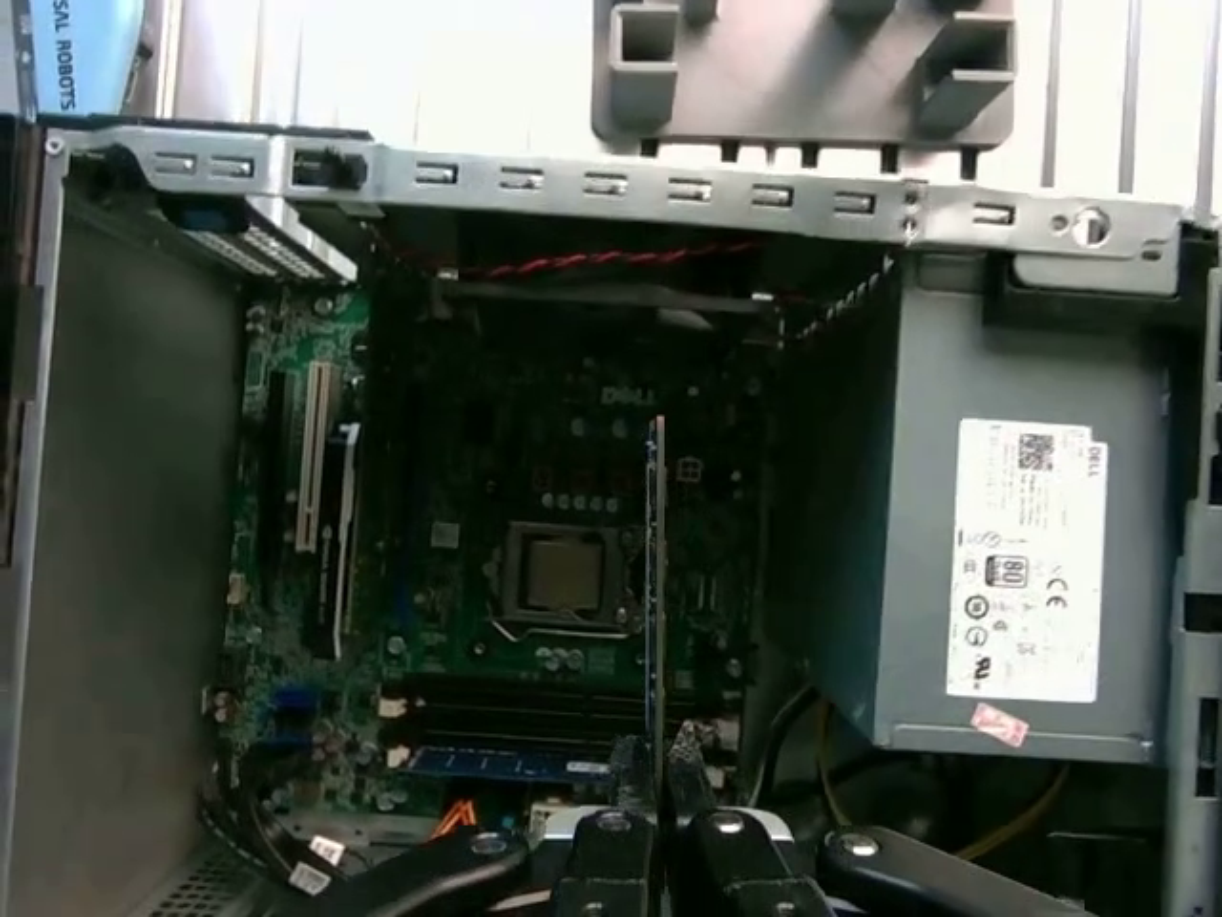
Question: Quick check: the CPU socket wider than 3 inches? Yes or no?
Answer: no

Question: Tell me the distance between the motherboard at pixel x=440, y=610 and the CPU socket at pixel x=562, y=568. Tell me briefly.
Answer: 2.4 inches

